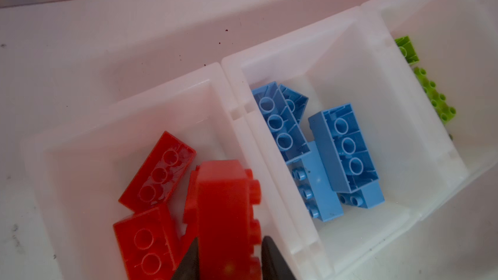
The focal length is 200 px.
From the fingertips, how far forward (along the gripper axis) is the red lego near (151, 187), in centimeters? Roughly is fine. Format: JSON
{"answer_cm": 7}
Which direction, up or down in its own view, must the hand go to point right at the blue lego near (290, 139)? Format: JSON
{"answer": "up"}
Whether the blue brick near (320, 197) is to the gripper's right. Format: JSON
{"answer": true}
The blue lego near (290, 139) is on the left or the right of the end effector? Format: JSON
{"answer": "right"}
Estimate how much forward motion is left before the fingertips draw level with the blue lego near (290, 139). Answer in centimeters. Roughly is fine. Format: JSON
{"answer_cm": 8}
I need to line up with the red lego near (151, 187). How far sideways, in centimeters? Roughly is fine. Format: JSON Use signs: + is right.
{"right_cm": -7}
